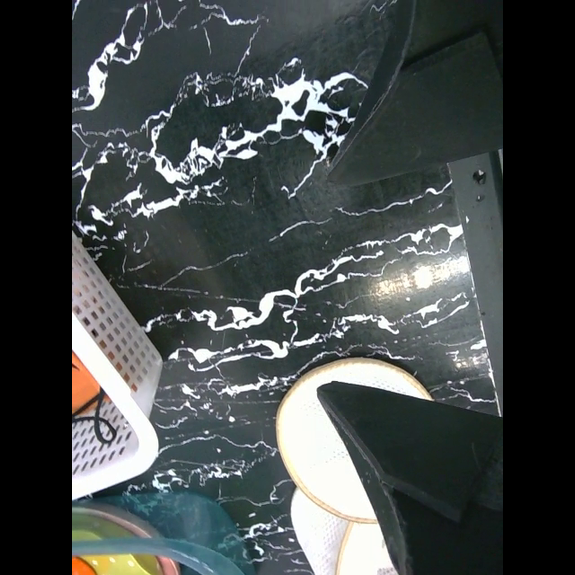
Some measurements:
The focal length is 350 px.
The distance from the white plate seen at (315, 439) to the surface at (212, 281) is 181 millimeters.
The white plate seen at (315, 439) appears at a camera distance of 341 millimeters.
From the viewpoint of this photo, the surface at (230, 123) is 267 millimeters away.
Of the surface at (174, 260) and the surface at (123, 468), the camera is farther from the surface at (174, 260).
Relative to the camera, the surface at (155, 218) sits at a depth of 301 millimeters.
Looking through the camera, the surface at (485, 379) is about 316 millimeters away.
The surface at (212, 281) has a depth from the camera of 315 millimeters.
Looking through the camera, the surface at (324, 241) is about 290 millimeters away.
